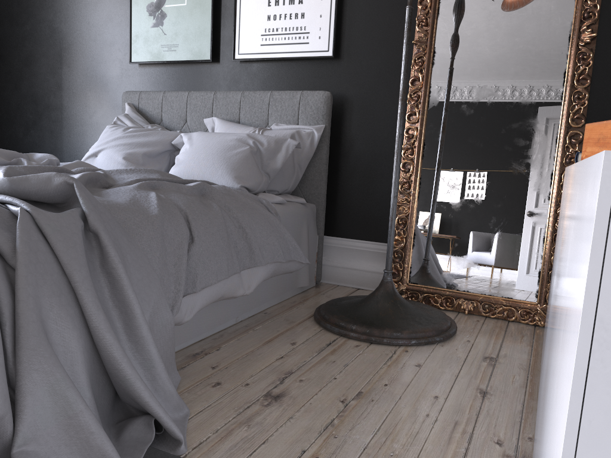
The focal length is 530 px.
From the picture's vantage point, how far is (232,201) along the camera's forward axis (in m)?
2.63

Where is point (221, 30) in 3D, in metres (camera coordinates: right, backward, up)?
(-0.62, -3.87, 1.53)

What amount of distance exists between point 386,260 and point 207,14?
2328 mm

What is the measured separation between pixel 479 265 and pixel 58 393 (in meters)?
2.44

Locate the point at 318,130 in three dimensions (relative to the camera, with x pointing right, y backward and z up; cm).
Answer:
(8, -342, 71)

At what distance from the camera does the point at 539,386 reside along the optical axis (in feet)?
6.62

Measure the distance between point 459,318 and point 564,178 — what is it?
3.43ft

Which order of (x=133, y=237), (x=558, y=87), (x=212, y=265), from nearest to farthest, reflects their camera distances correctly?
(x=133, y=237), (x=212, y=265), (x=558, y=87)

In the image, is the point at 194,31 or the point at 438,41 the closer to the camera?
the point at 438,41

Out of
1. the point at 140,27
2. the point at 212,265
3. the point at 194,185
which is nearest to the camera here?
the point at 212,265

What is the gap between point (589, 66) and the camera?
281 cm

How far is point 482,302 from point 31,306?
2465 mm

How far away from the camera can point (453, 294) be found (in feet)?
10.3

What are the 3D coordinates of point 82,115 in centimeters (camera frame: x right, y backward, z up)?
(-193, -456, 107)

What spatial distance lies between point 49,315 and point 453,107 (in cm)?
253

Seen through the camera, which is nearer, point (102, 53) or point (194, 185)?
point (194, 185)

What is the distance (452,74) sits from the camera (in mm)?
3132

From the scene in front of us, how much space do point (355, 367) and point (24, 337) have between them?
4.37ft

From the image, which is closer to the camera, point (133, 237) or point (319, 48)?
point (133, 237)

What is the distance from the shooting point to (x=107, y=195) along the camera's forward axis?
2192 mm

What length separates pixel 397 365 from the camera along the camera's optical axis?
228cm

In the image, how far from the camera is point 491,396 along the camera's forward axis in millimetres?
2027

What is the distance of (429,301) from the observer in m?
3.23
